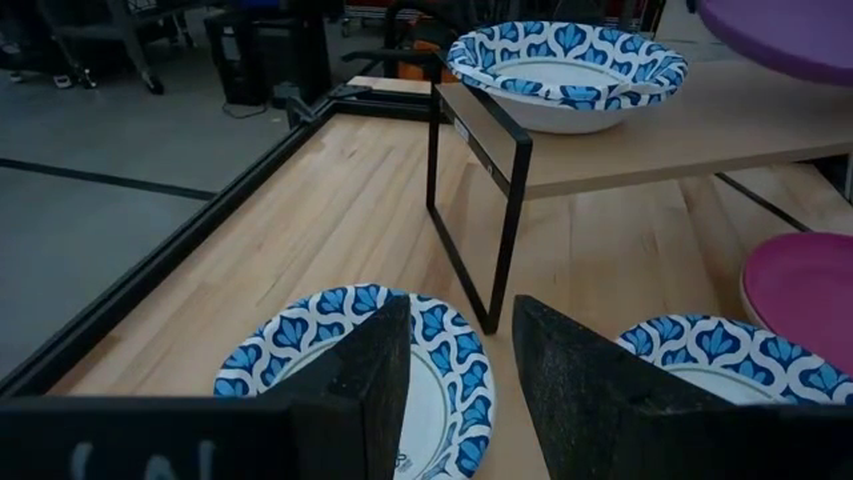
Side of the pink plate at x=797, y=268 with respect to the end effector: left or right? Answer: Right
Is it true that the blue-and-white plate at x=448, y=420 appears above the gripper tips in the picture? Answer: No
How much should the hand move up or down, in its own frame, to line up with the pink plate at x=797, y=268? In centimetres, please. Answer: 10.2 centimeters down
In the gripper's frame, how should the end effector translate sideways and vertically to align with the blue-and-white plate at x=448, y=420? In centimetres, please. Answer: 0.3 centimeters right, 16.5 centimeters down
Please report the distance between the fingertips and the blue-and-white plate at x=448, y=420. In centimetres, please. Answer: 22.1 centimeters
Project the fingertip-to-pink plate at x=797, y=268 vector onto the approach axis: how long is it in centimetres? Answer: 27.2 centimeters
